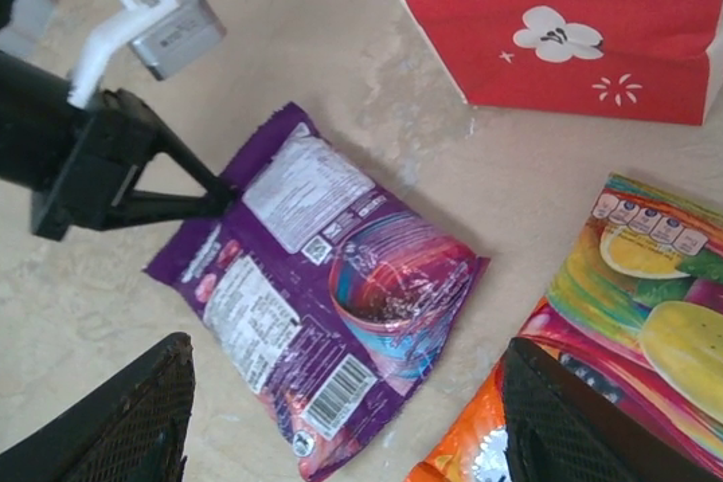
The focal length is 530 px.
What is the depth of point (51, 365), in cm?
38.9
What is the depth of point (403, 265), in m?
0.241
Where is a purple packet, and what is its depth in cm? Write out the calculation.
Location: (323, 270)
Endpoints: (242, 378), (389, 193)
Apparent size = sqrt((389 - 242)^2 + (378 - 193)^2) = 236 px
Physical size ≈ 12.2 cm
Depth = focal length * physical size / apparent size = 530 * 12.2 / 236 = 27.4 cm
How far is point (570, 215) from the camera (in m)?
0.240
